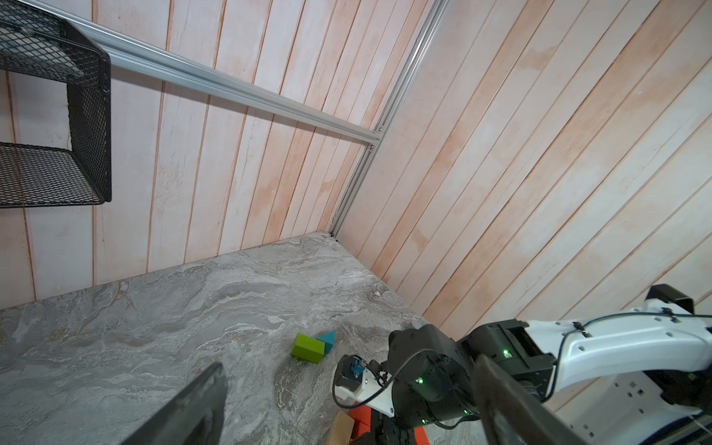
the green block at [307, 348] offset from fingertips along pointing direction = 27.1 cm.
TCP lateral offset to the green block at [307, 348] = 8.0 cm left.
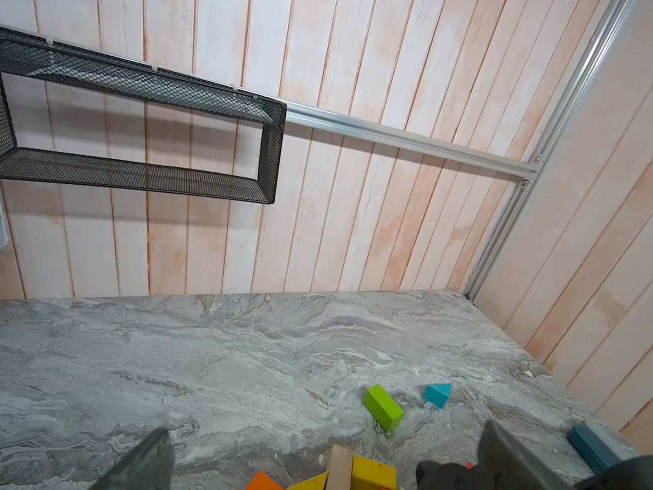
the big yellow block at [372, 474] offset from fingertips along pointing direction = 17.0 cm.
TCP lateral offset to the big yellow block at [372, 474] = 5.8 cm right.
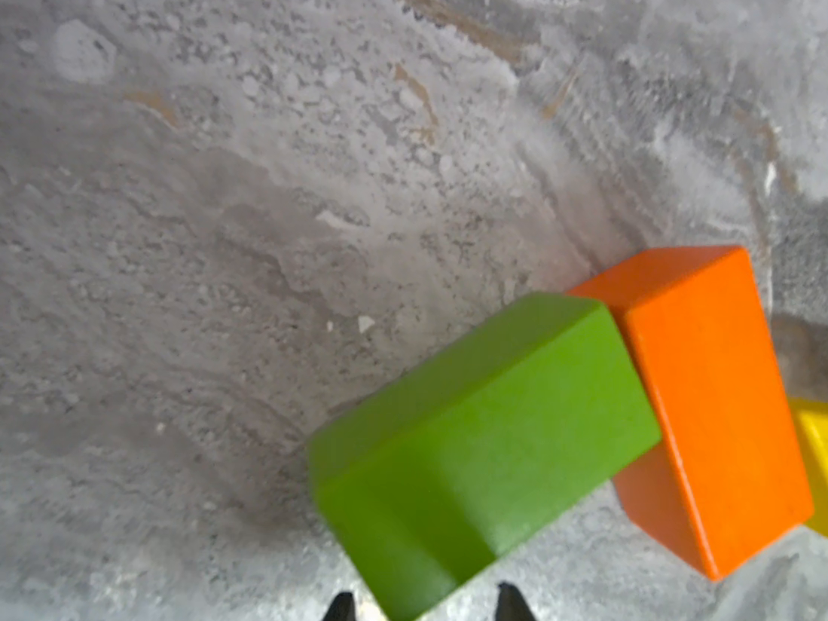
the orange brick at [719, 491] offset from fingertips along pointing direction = 1.4 cm.
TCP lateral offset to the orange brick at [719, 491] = 5.9 cm right.
